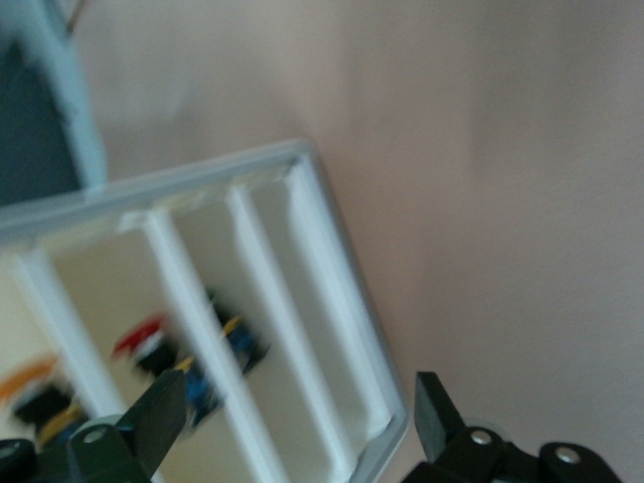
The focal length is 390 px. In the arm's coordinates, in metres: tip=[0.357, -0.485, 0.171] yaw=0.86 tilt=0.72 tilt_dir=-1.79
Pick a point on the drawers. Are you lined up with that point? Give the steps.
Drawers: at (201, 332)
Going straight down, the gripper lands at: (455, 252)
Error right in the image: about -0.098 m
Error up in the image: about -0.021 m
Image right, in the arm's axes = (cos(yaw), sin(yaw)) = (cos(0.86), sin(0.86)) = (0.652, 0.758)
Image up, in the arm's axes = (-sin(yaw), cos(yaw)) = (-0.758, 0.652)
Move = error right * image right + error up * image up = -0.098 * (0.652, 0.758) + (-0.021) * (-0.758, 0.652) = (-0.048, -0.088) m
New position = tip + move = (0.357, -0.485) + (-0.048, -0.088) = (0.309, -0.573) m
Length of the move = sqrt((-0.048)^2 + (-0.088)^2) = 0.100 m
Lined up (within 0.02 m)? 0.100 >= 0.02, so no
